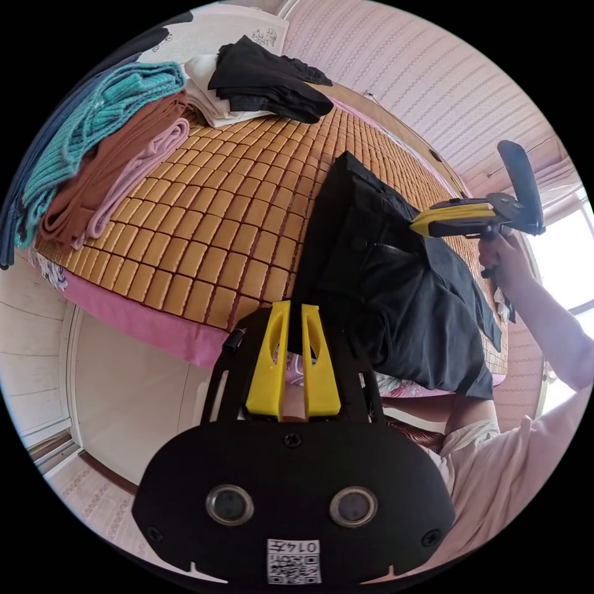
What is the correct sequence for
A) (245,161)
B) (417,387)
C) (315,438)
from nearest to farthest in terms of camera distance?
(315,438)
(245,161)
(417,387)

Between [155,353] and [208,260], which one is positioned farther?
[155,353]

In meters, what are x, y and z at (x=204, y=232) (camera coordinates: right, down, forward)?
(-0.102, -0.076, 0.163)

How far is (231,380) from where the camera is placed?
6.8cm

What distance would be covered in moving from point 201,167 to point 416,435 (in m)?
0.738

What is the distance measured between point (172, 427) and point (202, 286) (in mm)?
712

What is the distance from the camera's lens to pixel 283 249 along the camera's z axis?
18.8 centimetres

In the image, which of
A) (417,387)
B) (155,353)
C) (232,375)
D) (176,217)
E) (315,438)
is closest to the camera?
(315,438)

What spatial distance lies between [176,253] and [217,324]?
88 millimetres

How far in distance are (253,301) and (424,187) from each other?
650 millimetres

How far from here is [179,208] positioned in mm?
158

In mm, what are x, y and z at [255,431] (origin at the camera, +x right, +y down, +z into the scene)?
(-14, 42, 48)

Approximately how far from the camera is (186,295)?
14.7cm

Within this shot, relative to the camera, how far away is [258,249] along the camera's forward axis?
17.8cm

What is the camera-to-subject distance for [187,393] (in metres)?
0.520

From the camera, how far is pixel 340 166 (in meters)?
0.227

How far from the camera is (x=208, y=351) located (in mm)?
161

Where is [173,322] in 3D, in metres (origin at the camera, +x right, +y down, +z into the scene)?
(-0.123, 0.018, 0.143)

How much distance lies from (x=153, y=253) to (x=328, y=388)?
20.2 cm

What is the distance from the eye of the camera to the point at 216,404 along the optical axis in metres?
0.062

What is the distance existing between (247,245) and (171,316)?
4.19 inches

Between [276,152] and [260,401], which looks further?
[276,152]

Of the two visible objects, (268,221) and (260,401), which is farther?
(268,221)
